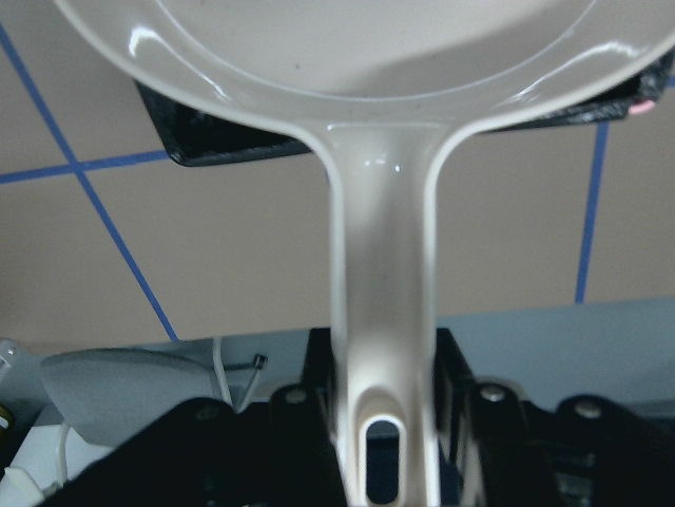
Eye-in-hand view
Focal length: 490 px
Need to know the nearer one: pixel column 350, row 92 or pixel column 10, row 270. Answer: pixel column 350, row 92
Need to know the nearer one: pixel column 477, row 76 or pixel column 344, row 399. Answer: pixel column 344, row 399
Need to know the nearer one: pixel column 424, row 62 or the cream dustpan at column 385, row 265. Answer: the cream dustpan at column 385, row 265
